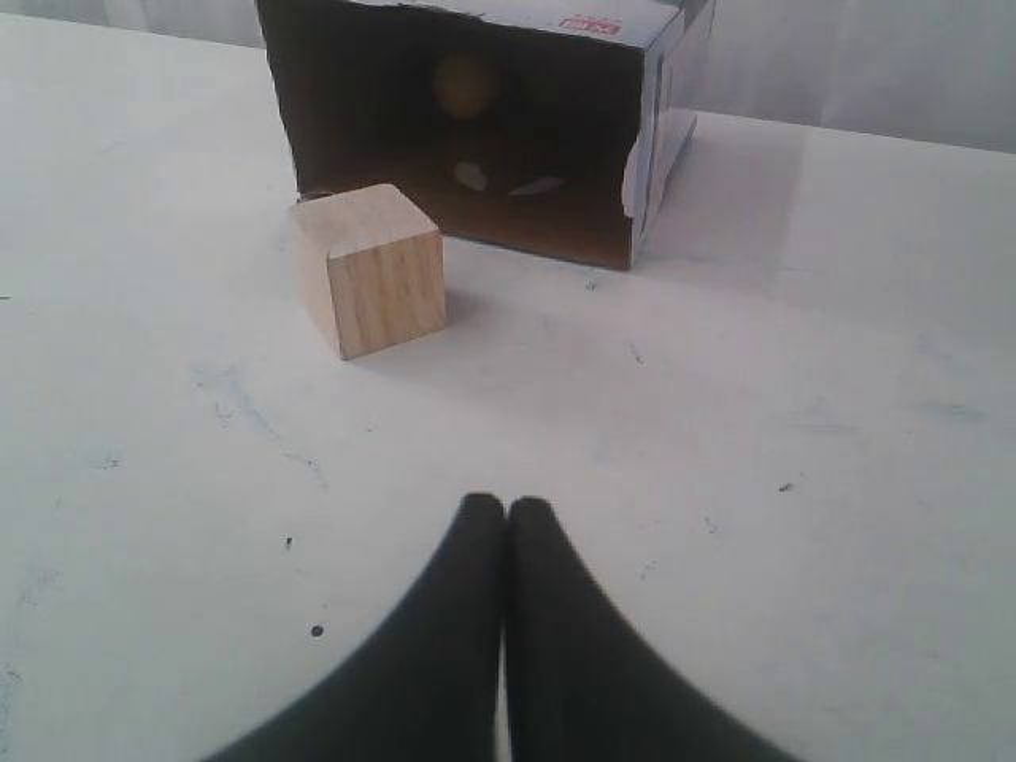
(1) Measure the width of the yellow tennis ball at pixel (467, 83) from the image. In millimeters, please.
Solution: 37 millimeters
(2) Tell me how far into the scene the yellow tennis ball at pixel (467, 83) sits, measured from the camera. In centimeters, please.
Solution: 44.2 centimeters
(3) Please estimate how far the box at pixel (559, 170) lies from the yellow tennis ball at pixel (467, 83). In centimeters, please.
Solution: 7.1 centimeters
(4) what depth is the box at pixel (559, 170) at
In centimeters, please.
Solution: 44.9 centimeters
